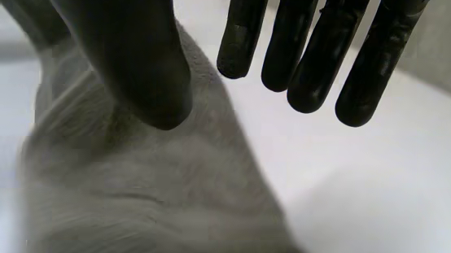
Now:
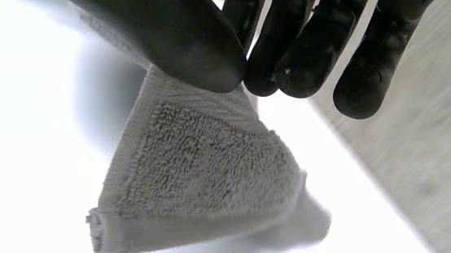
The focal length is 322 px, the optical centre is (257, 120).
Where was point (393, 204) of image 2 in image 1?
out of view
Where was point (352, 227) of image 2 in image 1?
[443, 137]
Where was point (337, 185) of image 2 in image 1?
[411, 107]
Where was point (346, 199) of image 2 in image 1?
[425, 117]
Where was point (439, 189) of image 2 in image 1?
out of view
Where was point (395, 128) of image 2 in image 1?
[446, 35]
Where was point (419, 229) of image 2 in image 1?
out of view
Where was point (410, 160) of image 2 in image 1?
out of view
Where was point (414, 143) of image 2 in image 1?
out of view
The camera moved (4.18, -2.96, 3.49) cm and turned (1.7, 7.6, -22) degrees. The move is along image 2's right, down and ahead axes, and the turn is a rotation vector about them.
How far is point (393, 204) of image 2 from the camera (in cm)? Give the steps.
Match in image 1: out of view, so can't triangulate
Depth by eye ≈ 61.0 cm
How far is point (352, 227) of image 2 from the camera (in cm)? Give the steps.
Match in image 1: (443, 137)
Lens distortion: small
Without the rotation = (443, 137) rotated by (-1.7, -7.6, 22) degrees = (371, 202)
Shift in y = 202 - 227 = -25 px
Pixels from centre = 202 - 120 = 82 px
Depth = (focal length · move down - pixels from centre · move ahead) / shift = (322 · (-2.96) - 82 · 3.49) / (-25) = (-953.12 - 286.18) / (-25) = -1239.3 / (-25) = 49.6 cm
